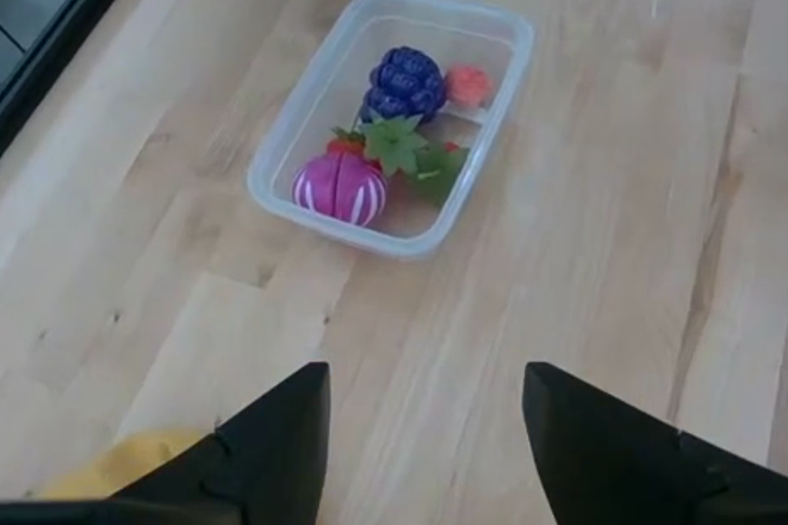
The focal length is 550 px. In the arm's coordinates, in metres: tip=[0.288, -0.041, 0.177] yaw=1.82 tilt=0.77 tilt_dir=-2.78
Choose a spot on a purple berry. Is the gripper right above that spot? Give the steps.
Purple berry: pixel (405, 82)
Where the gripper would land: (443, 481)
Offset right in the picture ~ -0.011 m
Offset up in the picture ~ 0.221 m
Picture right, in the arm's axes = (cos(yaw), sin(yaw)) = (cos(1.82), sin(1.82)) = (-0.247, 0.969)
Picture up, in the arm's axes = (-sin(yaw), cos(yaw)) = (-0.969, -0.247)
Move = offset right * picture right + offset up * picture up = -0.011 * (-0.247, 0.969) + 0.221 * (-0.969, -0.247) = (-0.211, -0.065) m
Target = tip + move = (0.288, -0.041) + (-0.211, -0.065) = (0.077, -0.106) m
Distance to move = sqrt((-0.211)**2 + (-0.065)**2) = 0.221 m
Lined up (within 0.02 m)? 0.221 >= 0.02, so no
